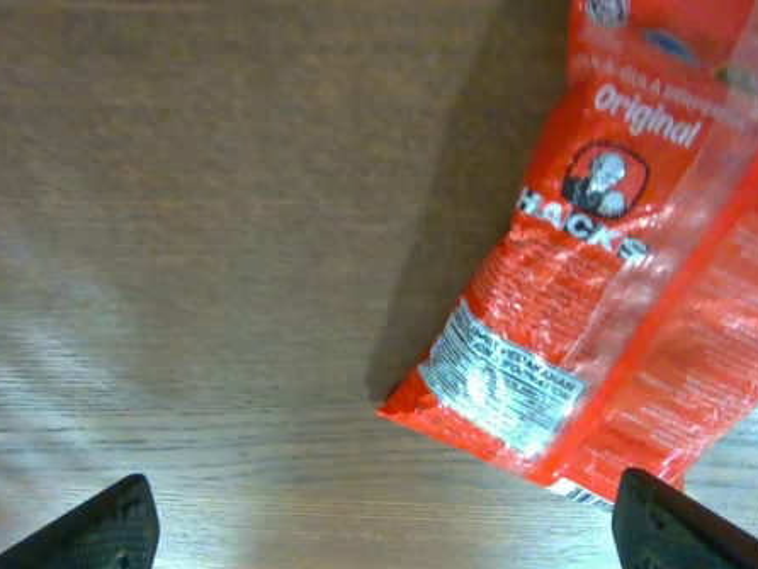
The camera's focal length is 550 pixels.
the glossy red plastic snack bag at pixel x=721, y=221 sideways correction: right: 8.0 cm
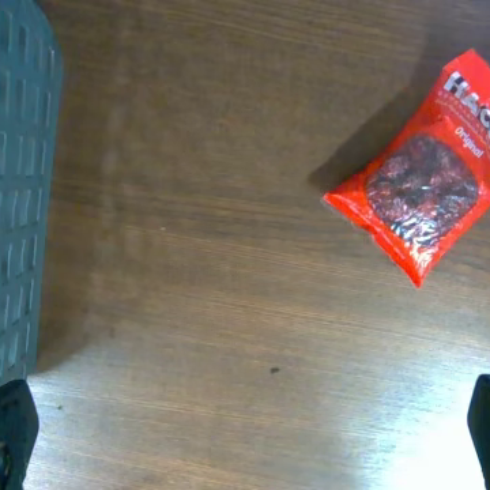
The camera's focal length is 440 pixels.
the red bag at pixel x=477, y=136 sideways correction: right: 17.6 cm
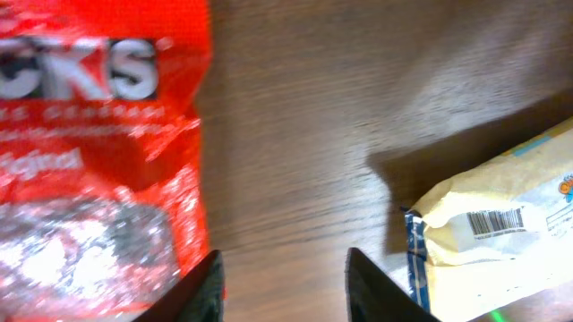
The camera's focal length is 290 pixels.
the red bag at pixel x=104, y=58 sideways correction: left: 5.8 cm
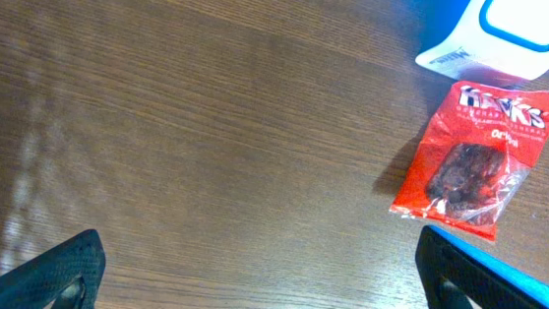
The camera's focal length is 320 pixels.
the red bag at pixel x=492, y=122 sideways correction: right: 19.8 cm
